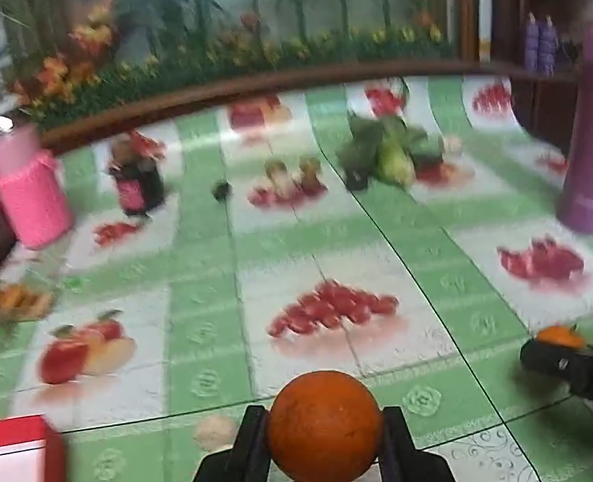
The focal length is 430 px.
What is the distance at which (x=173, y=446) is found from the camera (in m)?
0.221

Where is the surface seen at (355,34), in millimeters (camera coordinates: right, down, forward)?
(185, -710, 1330)

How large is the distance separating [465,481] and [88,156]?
0.631 metres

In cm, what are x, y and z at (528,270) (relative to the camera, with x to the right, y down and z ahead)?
(19.6, 1.9, 32.5)

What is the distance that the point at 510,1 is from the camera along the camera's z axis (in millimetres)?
1303

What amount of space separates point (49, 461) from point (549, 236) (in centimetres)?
44.9

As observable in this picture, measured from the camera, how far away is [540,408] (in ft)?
0.688

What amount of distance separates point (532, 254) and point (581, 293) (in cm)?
6.3

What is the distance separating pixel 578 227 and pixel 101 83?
131.4 cm

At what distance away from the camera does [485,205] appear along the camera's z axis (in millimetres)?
426

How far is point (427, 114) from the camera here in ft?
2.074

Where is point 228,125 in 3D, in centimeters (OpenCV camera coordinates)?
(-9.9, -17.1, 60.6)

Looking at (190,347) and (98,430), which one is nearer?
(98,430)

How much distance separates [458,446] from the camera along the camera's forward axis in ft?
0.656

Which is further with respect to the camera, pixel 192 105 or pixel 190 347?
pixel 192 105

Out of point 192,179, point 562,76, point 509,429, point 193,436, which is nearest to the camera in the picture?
point 509,429

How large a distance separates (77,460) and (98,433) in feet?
0.075

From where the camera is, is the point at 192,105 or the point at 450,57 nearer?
the point at 192,105

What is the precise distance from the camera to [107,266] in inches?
15.69

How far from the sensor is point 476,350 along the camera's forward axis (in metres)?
0.258

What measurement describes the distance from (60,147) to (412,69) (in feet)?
3.696

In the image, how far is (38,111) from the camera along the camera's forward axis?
1145mm

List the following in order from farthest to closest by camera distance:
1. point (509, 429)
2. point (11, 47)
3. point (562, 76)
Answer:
point (562, 76), point (11, 47), point (509, 429)
